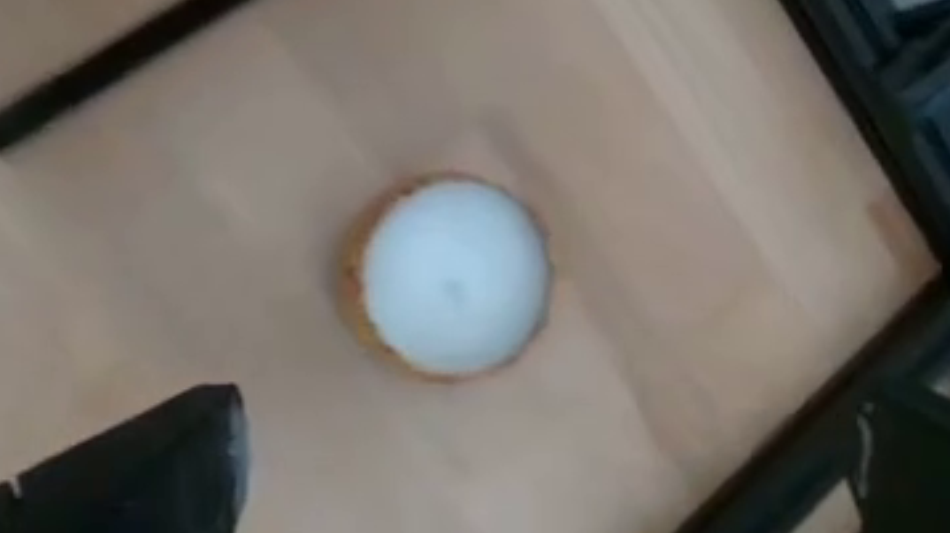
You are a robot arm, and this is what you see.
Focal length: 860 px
(1) Can you tell how far the short round candle at (x=449, y=277) is from the camera? Round it. Reply in plain English.
Solution: In this image, the depth of the short round candle at (x=449, y=277) is roughly 24 cm.
(2) check: width of the short round candle at (x=449, y=277) < 8 cm? Answer yes or no.
Solution: Yes
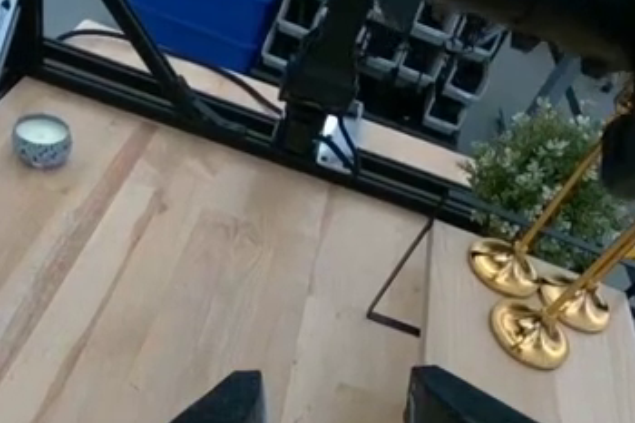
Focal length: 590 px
(3) Can you tell how far the candle at (x=40, y=140) is from the camera? Round it. Reply in plain English.
Solution: In this image, the depth of the candle at (x=40, y=140) is roughly 64 cm.
(4) check: width of the candle at (x=40, y=140) < 8 cm? Answer yes or no.
Solution: Yes
